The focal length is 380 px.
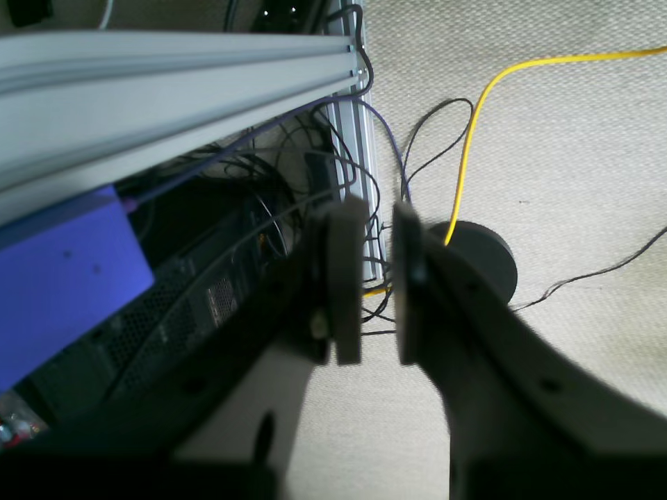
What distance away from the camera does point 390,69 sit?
562 millimetres

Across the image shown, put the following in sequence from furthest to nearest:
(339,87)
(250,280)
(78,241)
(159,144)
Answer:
1. (250,280)
2. (339,87)
3. (159,144)
4. (78,241)

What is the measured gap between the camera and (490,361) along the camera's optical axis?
2.44 inches

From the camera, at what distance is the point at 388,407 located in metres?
0.93

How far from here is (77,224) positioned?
0.470 ft

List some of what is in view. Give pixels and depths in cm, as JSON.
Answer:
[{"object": "aluminium rail", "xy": [139, 76], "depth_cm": 18.8}]

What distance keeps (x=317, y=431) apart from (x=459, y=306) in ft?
3.55

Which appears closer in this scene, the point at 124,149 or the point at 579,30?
the point at 124,149

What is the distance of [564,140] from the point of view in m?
0.54

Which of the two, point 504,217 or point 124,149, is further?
point 504,217

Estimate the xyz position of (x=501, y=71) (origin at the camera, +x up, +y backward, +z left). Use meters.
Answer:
(0.256, -0.522, -0.241)

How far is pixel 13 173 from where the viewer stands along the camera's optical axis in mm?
143

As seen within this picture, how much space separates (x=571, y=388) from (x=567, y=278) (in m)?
0.70

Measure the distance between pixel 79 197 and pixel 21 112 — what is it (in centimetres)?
3.3

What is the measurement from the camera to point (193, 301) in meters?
0.54

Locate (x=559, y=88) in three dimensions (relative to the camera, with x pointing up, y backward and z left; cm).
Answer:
(23.1, -51.0, -32.3)

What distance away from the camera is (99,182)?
0.562 feet

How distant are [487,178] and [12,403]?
0.64m
